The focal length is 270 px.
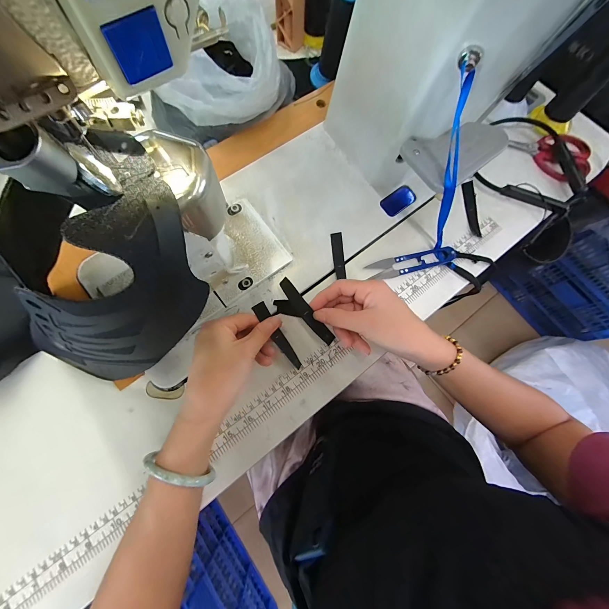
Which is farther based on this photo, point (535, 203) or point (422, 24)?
point (535, 203)

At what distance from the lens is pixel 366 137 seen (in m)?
0.325

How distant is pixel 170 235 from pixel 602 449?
0.359m

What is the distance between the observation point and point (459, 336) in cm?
132.6

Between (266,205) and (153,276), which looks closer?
(153,276)

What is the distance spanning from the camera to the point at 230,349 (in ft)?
0.804

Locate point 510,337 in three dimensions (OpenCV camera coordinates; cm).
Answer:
(100.5, 16.2, 132.0)

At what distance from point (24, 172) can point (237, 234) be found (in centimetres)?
22.3

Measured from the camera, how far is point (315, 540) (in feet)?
1.057

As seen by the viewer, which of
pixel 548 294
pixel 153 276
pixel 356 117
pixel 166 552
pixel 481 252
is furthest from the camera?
pixel 548 294

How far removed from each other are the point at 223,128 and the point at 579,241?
132.6 cm

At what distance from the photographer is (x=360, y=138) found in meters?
0.332

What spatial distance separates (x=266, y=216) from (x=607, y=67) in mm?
477

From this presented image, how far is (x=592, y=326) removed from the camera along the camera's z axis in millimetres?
1124

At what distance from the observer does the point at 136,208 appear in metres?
0.140

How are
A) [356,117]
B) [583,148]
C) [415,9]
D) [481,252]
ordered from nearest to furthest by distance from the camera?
[415,9]
[356,117]
[481,252]
[583,148]

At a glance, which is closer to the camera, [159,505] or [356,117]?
[159,505]

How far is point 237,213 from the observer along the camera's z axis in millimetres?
334

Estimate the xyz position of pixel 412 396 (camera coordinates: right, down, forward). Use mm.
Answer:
(195, 166, 490)

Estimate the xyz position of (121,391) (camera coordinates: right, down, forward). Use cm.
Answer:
(-20.5, 9.7, 30.3)

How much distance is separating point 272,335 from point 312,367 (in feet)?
0.197

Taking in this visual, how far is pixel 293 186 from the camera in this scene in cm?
35.6

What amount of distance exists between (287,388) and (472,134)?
0.341 m
